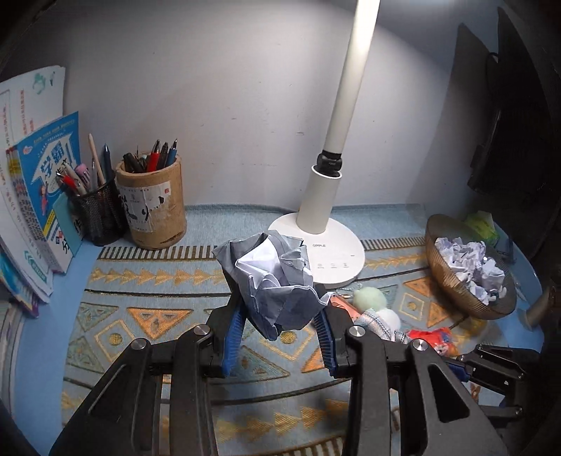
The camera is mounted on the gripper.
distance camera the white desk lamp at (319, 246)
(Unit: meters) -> 0.324
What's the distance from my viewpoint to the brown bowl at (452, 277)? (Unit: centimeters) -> 23.5
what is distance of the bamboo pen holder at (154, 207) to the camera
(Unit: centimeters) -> 24.5
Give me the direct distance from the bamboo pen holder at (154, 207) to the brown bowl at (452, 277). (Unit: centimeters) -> 42.7
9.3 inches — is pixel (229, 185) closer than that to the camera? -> no
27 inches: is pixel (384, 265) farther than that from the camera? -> no
